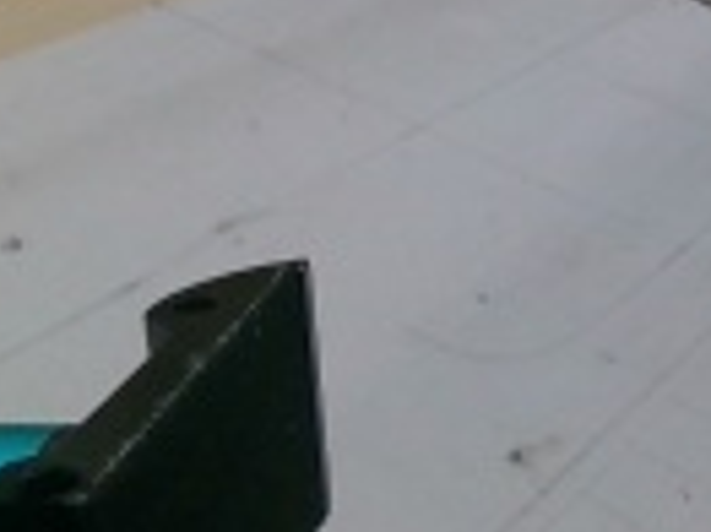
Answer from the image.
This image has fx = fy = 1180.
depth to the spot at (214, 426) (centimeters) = 8.4
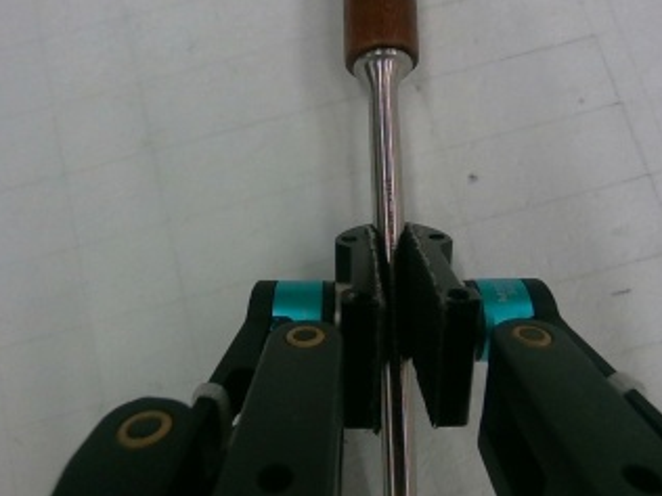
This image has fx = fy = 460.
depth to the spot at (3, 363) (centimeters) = 11.1
